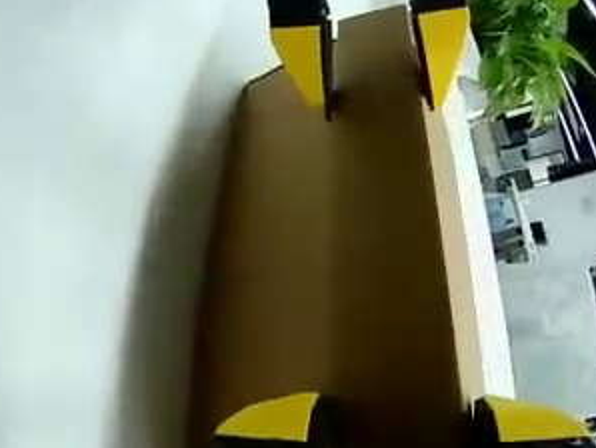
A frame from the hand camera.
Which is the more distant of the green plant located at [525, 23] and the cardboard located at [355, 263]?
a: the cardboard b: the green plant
b
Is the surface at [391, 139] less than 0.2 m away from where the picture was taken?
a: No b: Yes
b
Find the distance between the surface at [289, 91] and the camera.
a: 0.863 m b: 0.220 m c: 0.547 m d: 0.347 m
b
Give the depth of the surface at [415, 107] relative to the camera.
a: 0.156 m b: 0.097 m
a
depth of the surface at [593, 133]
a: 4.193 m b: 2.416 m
a
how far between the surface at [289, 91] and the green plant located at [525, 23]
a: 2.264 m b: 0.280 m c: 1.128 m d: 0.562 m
d
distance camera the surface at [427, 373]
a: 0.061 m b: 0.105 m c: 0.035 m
b
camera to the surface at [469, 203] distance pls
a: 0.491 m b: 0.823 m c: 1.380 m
b
